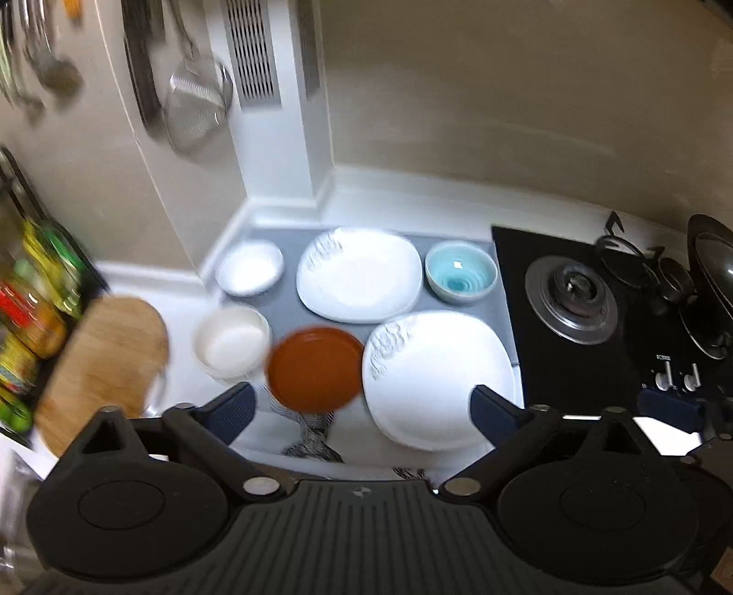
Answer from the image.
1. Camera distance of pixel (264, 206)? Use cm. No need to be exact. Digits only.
68
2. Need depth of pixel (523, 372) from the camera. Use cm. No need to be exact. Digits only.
48
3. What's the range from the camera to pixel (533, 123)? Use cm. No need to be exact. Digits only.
56
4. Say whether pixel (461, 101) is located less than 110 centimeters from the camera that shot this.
yes
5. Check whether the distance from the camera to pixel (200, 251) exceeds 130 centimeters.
no
